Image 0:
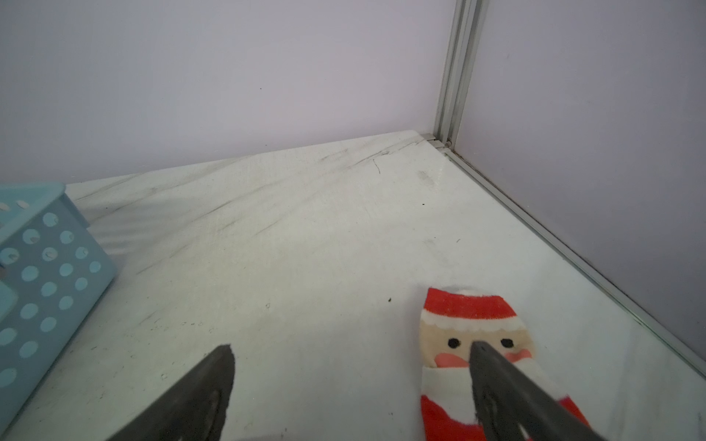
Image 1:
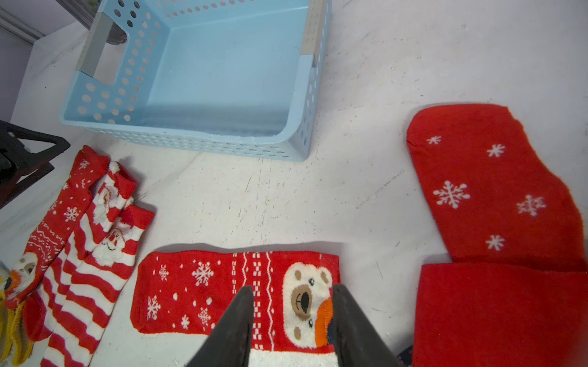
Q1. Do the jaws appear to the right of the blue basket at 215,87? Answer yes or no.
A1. Yes.

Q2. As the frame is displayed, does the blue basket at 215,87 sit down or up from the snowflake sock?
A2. Up.

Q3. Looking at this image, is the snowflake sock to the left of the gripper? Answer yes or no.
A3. No.

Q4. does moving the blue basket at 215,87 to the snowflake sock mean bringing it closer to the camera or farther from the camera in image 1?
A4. Closer.

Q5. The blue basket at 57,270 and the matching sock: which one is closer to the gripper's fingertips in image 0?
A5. The matching sock.

